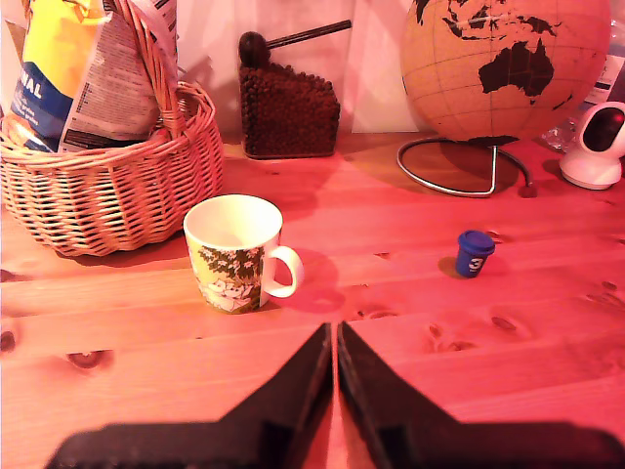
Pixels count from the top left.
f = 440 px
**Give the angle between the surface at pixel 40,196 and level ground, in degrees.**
88 degrees

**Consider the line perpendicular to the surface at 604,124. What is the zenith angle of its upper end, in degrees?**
79 degrees

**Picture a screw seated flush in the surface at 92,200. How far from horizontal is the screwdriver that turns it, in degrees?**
2 degrees

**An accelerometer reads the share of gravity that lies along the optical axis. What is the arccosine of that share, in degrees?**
54 degrees

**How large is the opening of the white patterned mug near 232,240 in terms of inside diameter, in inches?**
3.1 in

